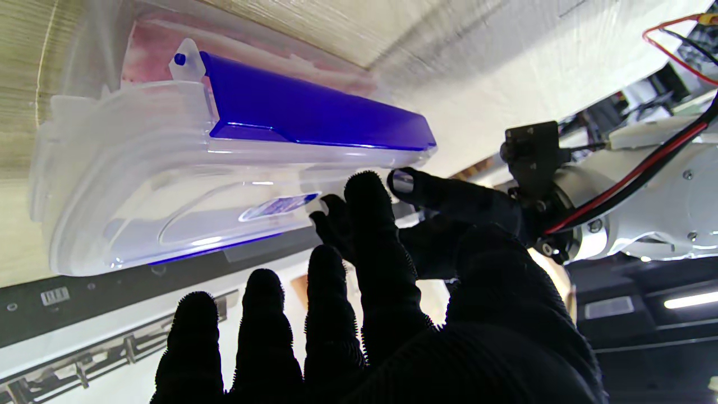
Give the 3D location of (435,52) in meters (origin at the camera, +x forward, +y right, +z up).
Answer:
(0.231, 0.065, 0.114)

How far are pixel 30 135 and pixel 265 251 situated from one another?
514mm

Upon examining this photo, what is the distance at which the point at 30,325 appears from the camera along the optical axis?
1.164ft

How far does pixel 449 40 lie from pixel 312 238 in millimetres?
610

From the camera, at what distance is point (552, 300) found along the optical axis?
0.220 ft

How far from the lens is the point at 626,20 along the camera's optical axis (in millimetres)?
314

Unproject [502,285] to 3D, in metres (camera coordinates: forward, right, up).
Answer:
(0.070, 0.035, -0.019)

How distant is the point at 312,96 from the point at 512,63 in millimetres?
268

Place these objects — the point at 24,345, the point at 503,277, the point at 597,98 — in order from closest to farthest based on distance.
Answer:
the point at 503,277 < the point at 24,345 < the point at 597,98

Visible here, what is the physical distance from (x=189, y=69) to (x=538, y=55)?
347 mm

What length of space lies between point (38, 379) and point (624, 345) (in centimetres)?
396.6

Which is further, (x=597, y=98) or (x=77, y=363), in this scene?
(x=597, y=98)

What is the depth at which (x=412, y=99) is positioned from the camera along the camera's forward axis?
295mm

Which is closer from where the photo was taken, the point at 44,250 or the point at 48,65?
the point at 48,65

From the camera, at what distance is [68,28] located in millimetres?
113

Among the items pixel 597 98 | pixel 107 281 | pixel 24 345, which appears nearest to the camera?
pixel 24 345

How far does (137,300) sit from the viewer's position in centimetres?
44.7

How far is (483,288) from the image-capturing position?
71 millimetres

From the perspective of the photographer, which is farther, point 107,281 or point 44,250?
point 107,281

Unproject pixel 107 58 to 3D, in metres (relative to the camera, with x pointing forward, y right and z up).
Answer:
(0.125, -0.100, 0.060)

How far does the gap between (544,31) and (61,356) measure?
623mm

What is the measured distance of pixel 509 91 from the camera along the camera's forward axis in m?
0.385

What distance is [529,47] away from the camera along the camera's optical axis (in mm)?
287
